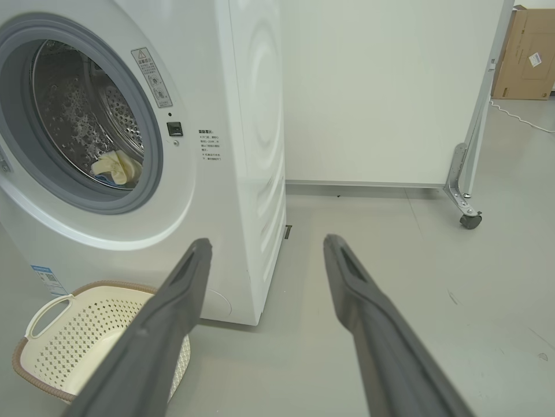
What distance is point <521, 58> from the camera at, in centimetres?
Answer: It's about 216.5cm away.
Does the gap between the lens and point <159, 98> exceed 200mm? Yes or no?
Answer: yes
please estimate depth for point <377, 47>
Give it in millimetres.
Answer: Its depth is about 865mm.
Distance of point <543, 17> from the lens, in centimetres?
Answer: About 200.7cm.
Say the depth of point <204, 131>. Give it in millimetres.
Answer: About 405mm.
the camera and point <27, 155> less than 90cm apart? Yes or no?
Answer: yes
